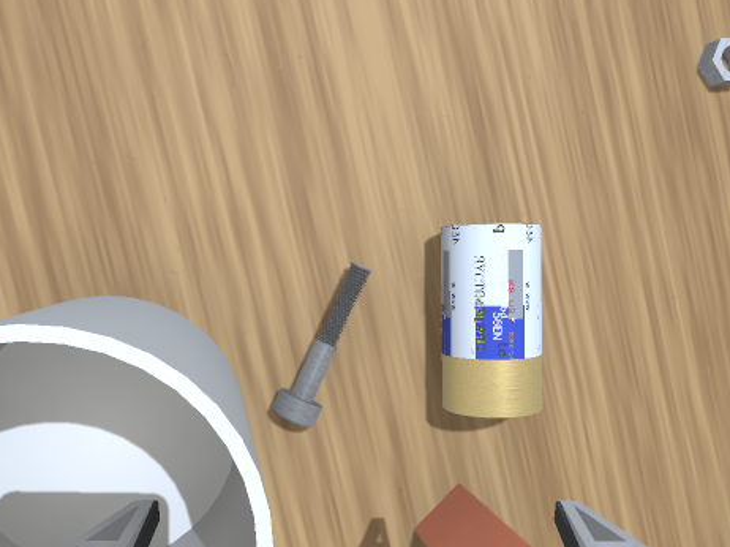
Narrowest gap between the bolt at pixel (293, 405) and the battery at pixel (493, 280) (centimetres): 2
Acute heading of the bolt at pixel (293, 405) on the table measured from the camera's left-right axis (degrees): 65
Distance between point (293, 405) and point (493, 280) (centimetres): 7
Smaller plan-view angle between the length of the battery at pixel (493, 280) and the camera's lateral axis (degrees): 89
